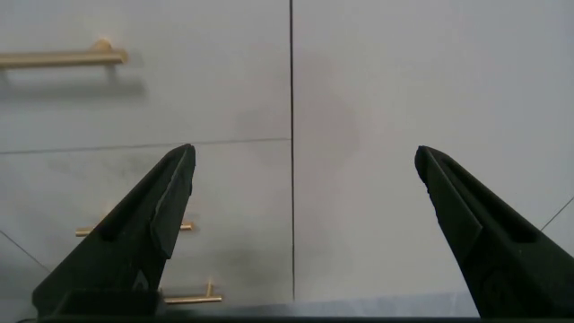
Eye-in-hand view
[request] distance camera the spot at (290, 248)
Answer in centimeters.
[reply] I'd estimate 51.5 centimeters.
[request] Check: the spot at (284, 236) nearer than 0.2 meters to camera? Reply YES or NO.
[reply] NO
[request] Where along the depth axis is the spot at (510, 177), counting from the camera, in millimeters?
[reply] About 404 millimeters.
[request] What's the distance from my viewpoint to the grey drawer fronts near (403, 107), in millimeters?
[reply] That's 303 millimeters.
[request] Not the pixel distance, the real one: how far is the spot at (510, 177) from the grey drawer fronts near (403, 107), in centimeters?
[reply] roughly 23.0 centimeters
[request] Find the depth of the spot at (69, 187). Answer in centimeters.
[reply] Somewhere near 35.7 centimeters.
